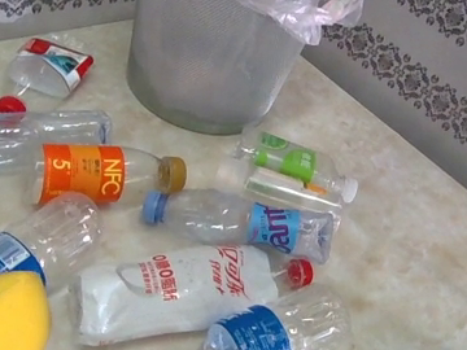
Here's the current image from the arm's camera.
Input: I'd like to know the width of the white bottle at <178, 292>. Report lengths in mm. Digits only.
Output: 71
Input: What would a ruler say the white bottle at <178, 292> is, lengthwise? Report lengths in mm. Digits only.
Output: 237
